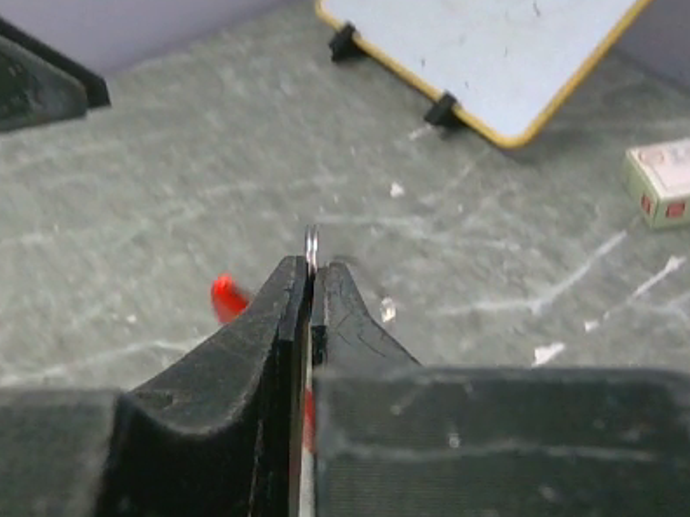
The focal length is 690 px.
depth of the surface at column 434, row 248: 50 centimetres
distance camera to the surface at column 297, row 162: 58 centimetres
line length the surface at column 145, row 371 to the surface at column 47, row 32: 39 centimetres
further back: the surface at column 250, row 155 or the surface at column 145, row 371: The surface at column 250, row 155
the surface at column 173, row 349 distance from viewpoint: 46 centimetres
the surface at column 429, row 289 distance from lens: 48 centimetres
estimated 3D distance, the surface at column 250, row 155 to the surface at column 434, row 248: 19 centimetres
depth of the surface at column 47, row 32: 65 centimetres
